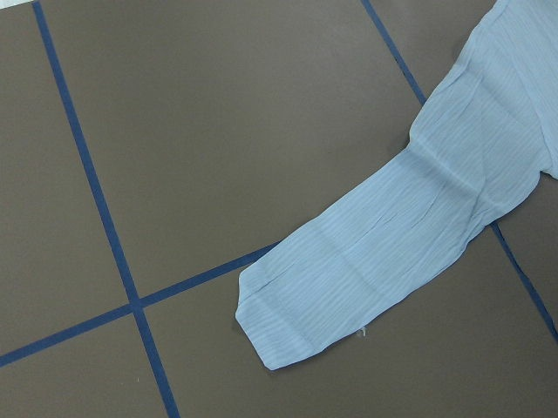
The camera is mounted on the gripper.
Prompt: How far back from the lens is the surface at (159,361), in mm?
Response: 396mm

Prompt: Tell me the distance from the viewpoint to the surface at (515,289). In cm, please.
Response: 45.1cm

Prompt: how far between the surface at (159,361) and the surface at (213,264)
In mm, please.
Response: 107mm

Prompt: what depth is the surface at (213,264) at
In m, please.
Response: 0.427m

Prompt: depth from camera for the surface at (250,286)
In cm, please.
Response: 42.1cm

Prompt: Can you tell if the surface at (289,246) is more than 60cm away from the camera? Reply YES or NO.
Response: NO

